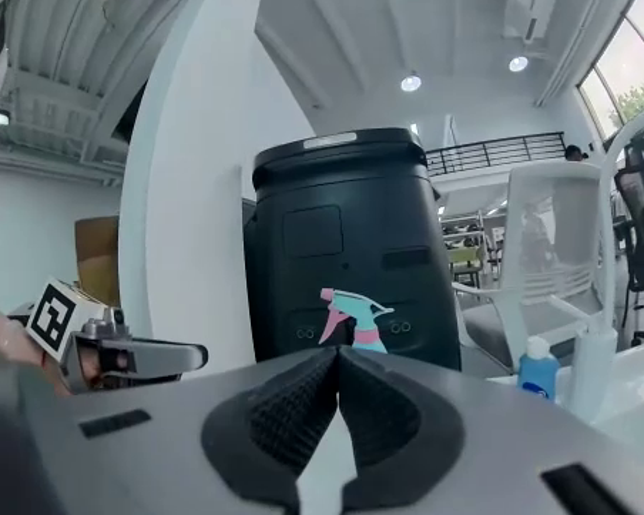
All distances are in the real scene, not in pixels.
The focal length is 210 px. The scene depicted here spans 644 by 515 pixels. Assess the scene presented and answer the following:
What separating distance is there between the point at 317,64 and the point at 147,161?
5.765 m

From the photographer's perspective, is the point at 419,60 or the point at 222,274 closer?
the point at 222,274

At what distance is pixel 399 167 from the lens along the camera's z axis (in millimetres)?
505

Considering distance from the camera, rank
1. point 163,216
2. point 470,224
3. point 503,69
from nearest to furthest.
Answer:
point 163,216 < point 503,69 < point 470,224

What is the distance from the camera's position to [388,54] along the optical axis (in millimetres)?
3601

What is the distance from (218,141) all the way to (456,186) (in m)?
6.248

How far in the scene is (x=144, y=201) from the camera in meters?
0.329

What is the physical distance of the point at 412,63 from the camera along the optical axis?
3.652 metres

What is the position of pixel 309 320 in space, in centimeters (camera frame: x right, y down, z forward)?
(-3.1, 15.7, 52.9)

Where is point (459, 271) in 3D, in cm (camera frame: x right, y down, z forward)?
(216.8, 25.0, 302.1)

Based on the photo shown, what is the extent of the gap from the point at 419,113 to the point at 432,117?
375 mm

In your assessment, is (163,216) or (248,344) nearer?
(163,216)

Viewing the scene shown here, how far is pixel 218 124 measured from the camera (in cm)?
47.0

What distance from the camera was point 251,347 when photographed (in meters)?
0.524

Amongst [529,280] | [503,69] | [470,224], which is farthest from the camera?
[470,224]

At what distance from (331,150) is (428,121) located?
619.2cm

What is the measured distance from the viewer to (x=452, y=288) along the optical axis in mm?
510

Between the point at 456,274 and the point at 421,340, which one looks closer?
the point at 421,340

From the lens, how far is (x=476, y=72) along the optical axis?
326.4cm

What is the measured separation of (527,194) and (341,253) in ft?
1.643

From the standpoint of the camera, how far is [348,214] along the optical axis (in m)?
0.515

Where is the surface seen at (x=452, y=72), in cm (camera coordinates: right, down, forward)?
(302.6, -436.7, 350.6)

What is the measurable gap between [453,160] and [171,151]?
659.0 cm
